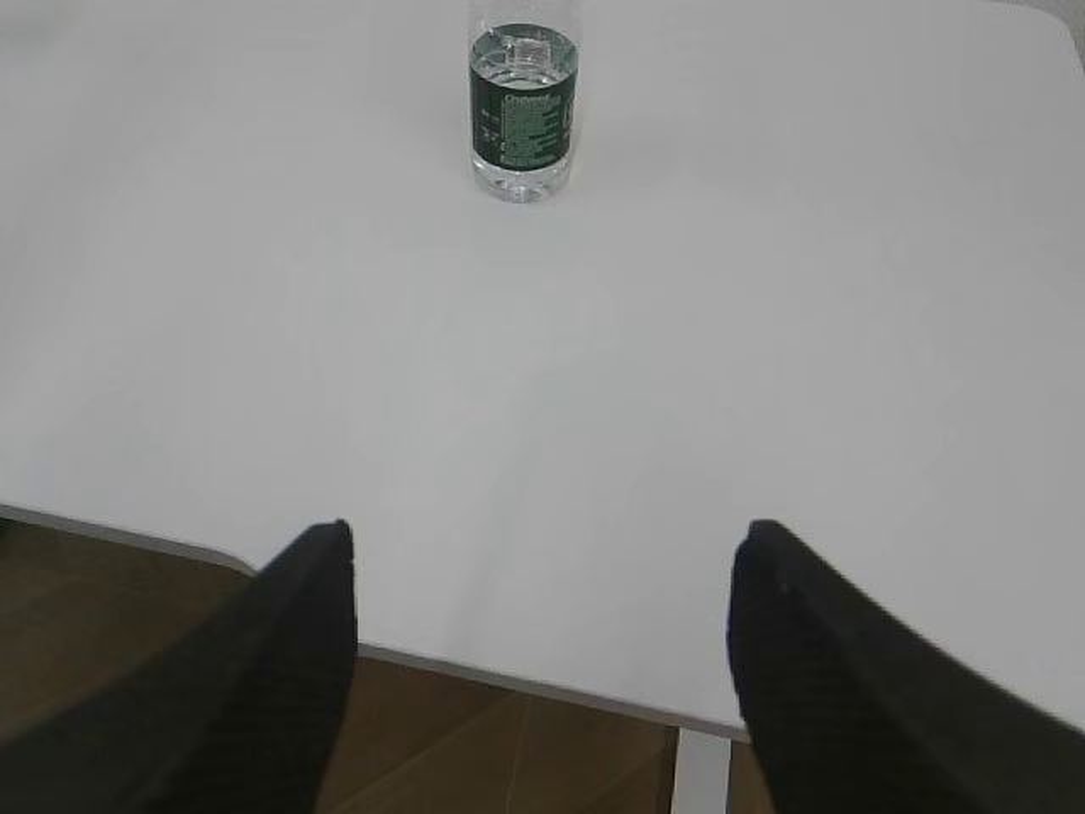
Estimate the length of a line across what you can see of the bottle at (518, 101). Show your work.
True size ~ 5.7 cm
Opposite edges: (470, 101), (575, 101)
Apparent size = 575 - 470 = 105 px
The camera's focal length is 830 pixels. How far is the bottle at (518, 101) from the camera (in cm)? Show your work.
Depth = focal length * true size / apparent size = 830 * 5.7 / 105 = 45.1 cm
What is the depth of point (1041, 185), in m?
0.534
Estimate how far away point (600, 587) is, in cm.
35.6
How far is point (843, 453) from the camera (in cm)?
40.4
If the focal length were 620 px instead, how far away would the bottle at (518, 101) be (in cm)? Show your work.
Depth = focal length * true size / apparent size = 620 * 5.7 / 105 = 33.7 cm
